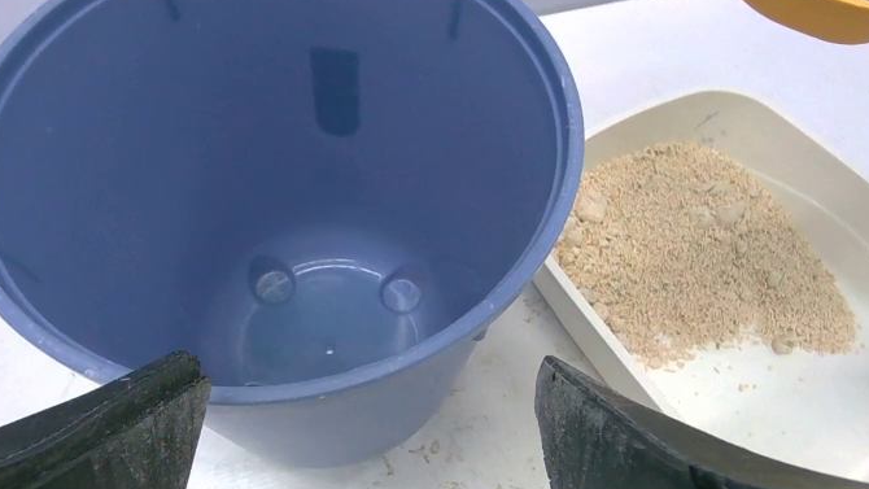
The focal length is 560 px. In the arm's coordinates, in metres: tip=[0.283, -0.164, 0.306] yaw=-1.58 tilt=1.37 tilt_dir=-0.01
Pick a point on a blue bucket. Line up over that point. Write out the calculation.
Blue bucket: at (267, 177)
Going straight down, the gripper lands at: (367, 393)
Error right in the picture ≈ -0.082 m
Error up in the picture ≈ 0.218 m
Picture right, in the arm's axes = (cos(yaw), sin(yaw)) = (cos(-1.58), sin(-1.58)) = (-0.009, -1.000)
Picture up, in the arm's axes = (-sin(yaw), cos(yaw)) = (1.000, -0.009)
Move = error right · picture right + error up · picture up = -0.082 · (-0.009, -1.000) + 0.218 · (1.000, -0.009) = (0.219, 0.080) m
Target = tip + move = (0.283, -0.164) + (0.219, 0.080) = (0.502, -0.084) m
Distance to move = √(0.219² + 0.080²) = 0.233 m
Lined up to begin with (within 0.02 m)? 0.233 ≥ 0.02, so no
